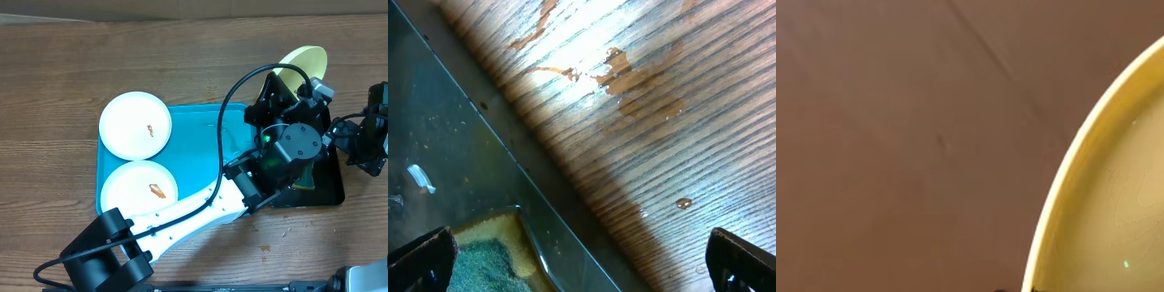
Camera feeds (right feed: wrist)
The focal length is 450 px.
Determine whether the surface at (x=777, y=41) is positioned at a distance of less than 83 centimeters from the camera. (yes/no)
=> Yes
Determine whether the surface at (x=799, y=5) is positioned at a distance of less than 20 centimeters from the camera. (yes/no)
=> No
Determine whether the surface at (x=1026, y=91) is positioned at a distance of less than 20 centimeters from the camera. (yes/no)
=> No
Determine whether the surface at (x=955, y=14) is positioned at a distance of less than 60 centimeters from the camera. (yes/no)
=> Yes
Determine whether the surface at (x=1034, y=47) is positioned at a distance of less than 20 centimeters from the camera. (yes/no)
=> No
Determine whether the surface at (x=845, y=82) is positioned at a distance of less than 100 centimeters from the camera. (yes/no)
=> Yes
